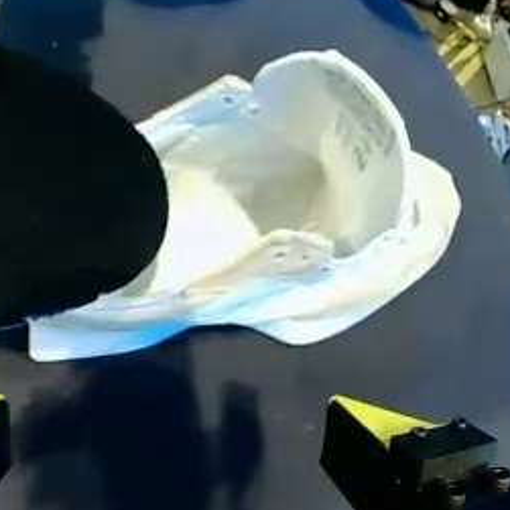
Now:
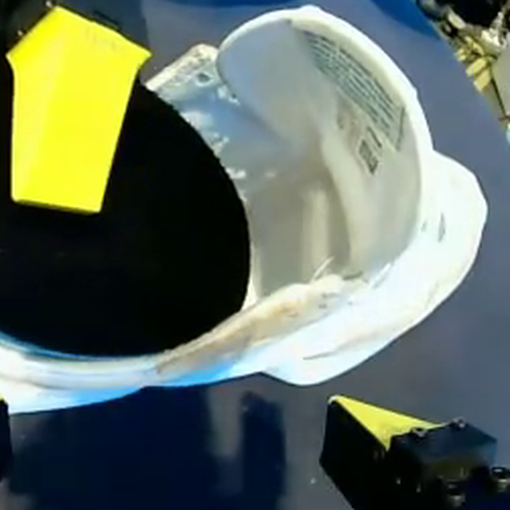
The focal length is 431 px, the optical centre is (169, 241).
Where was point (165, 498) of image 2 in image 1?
[154, 464]
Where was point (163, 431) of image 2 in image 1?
[152, 403]
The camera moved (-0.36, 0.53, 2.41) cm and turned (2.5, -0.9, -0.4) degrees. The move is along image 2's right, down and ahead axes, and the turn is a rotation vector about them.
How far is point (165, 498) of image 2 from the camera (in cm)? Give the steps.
In image 1: (154, 464)
Lens distortion: too large to triangulate
Depth by eye ≈ 17.8 cm
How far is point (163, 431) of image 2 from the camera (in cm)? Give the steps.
In image 1: (152, 403)
Lens distortion: too large to triangulate
Depth by eye ≈ 19.2 cm
